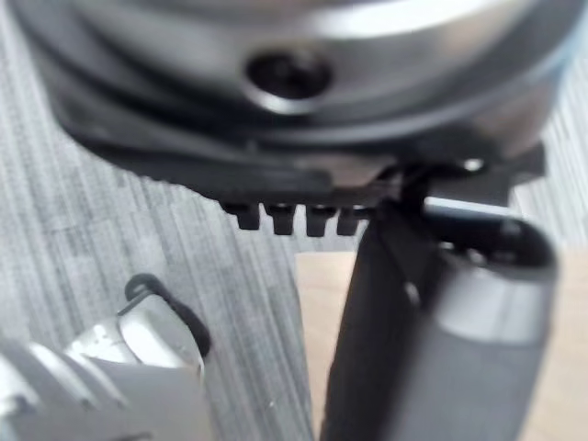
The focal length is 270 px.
Has the surface at [279, 367] got more than 100 cm of space between it and the camera?
=> no
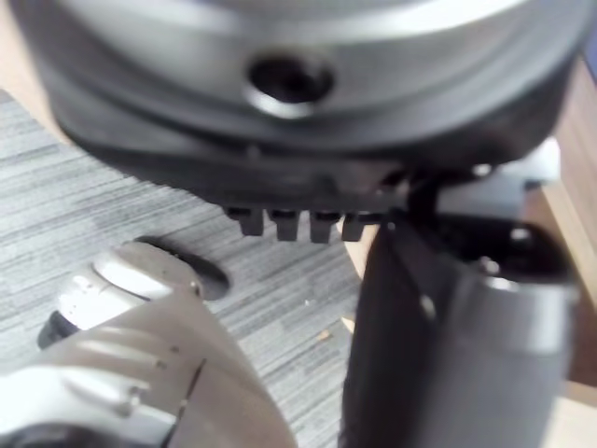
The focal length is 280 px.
Has the surface at [333, 259] got more than 100 cm of space between it and the camera?
=> no
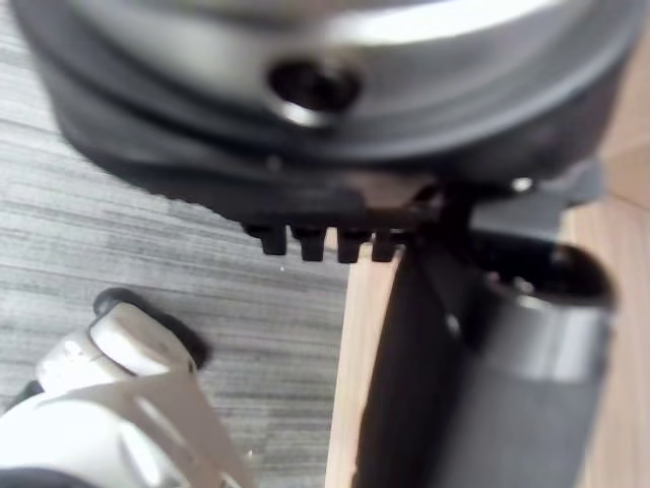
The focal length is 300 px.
Has the surface at [347, 103] got more than 2.5 cm of space between it and the camera?
=> yes
